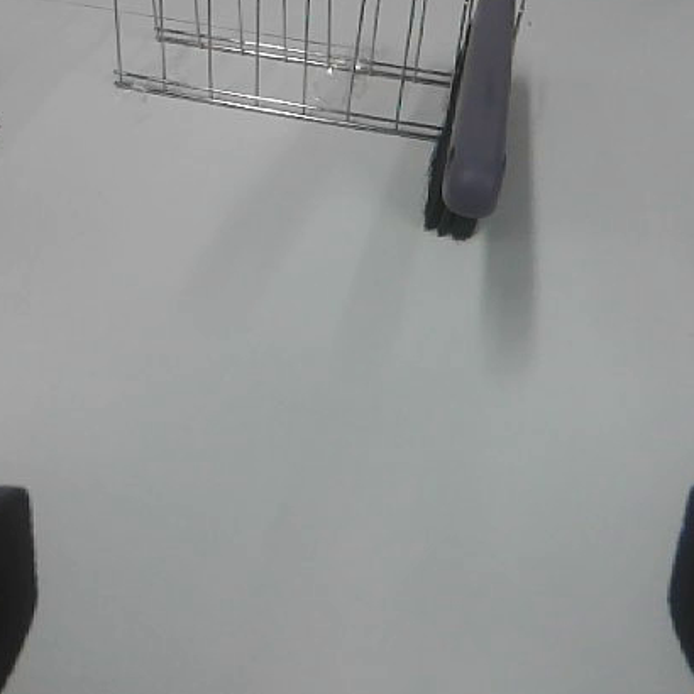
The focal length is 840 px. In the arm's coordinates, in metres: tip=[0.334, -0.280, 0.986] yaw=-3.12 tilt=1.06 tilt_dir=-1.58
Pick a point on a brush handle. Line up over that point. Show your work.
Brush handle: at (478, 143)
Going straight down, the gripper lands: below the picture
Gap right in the picture ≈ 0.071 m
Gap up in the picture ≈ 0.265 m
Picture right, in the arm's axes = (cos(yaw), sin(yaw)) = (cos(-3.12), sin(-3.12)) = (-1.000, -0.022)
Picture up, in the arm's axes = (-sin(yaw), cos(yaw)) = (0.022, -1.000)
Move = gap right × picture right + gap up × picture up = 0.071 × (-1.000, -0.022) + 0.265 × (0.022, -1.000) = (-0.065, -0.267) m
New position = tip + move = (0.334, -0.280) + (-0.065, -0.267) = (0.269, -0.547) m
Length of the move = √((-0.065)² + (-0.267)²) = 0.275 m
Lined up to begin with (within 0.02 m)? 0.275 ≥ 0.02, so no
